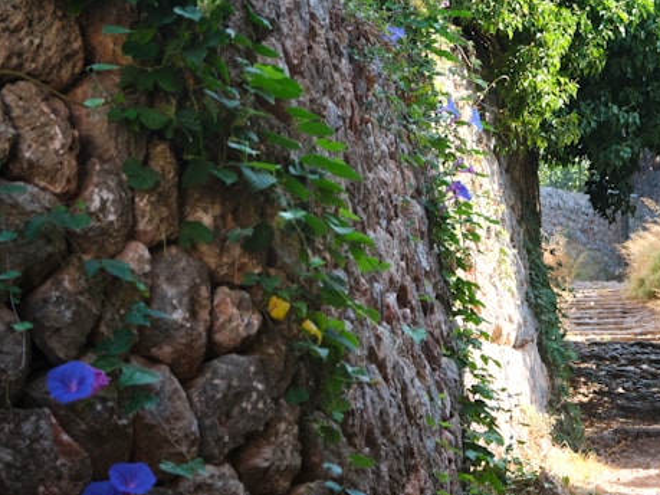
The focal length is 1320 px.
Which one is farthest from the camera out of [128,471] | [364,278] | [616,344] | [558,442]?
[616,344]

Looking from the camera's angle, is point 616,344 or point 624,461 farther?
point 616,344

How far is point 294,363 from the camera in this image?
2520mm

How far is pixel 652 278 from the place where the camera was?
1777 cm

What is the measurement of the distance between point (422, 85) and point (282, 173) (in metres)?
2.39

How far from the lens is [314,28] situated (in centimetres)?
321

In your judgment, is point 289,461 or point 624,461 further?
point 624,461

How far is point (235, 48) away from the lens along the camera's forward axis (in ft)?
8.37

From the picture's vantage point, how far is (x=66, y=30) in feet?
7.81

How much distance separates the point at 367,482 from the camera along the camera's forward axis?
2729 millimetres

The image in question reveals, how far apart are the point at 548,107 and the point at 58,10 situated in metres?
6.02

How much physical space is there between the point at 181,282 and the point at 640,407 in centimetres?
976

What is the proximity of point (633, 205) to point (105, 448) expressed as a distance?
362 inches

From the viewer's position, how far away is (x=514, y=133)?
8276mm

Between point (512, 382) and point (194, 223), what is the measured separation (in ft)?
17.1

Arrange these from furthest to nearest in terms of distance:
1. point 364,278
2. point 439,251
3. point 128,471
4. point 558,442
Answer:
point 558,442 → point 439,251 → point 364,278 → point 128,471

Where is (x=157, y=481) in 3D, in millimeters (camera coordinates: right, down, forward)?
(-289, 393, 2231)

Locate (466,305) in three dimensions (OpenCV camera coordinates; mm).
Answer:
(528, 225, 5054)

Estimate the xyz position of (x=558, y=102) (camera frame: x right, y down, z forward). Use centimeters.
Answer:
(141, -89, 806)

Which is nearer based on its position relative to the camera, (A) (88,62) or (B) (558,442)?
(A) (88,62)

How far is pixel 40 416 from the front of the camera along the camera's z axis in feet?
6.99

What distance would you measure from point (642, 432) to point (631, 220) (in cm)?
1659

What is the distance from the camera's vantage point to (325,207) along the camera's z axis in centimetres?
272
